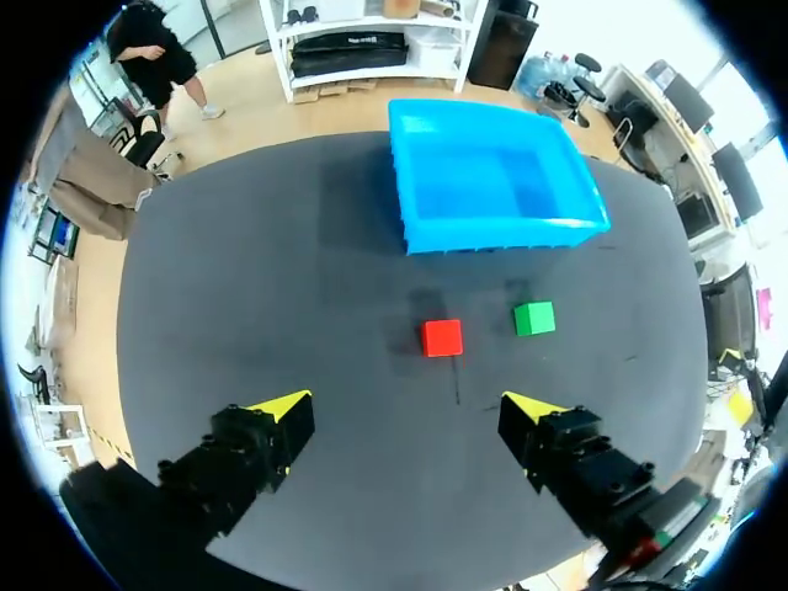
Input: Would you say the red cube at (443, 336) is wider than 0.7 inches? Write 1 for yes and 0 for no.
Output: 1
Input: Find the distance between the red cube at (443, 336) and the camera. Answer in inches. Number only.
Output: 8.4
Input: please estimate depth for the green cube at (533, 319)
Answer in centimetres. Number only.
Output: 22.2
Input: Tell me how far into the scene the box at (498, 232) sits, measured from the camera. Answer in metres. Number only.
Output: 0.207
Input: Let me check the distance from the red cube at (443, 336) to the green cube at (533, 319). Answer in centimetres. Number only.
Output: 8.9
